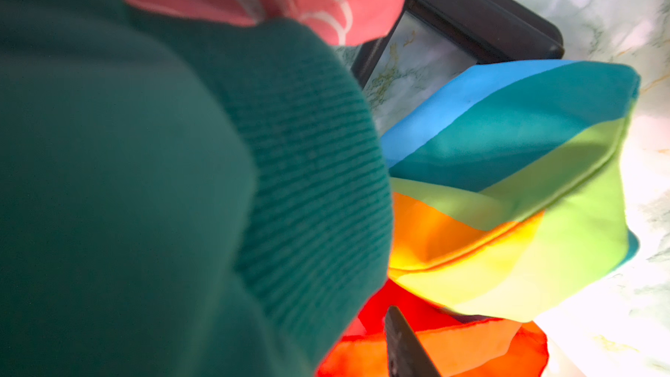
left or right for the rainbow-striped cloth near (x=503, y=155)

Compared with the jaws, the rainbow-striped cloth near (x=503, y=155) is off to the right.

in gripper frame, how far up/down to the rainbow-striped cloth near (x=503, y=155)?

The gripper's vertical error to the rainbow-striped cloth near (x=503, y=155), expressed in its own frame, is 0.046 m up.

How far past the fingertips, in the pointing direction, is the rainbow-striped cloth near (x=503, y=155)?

The remaining forward travel before the fingers are even with the rainbow-striped cloth near (x=503, y=155) is 0.042 m.

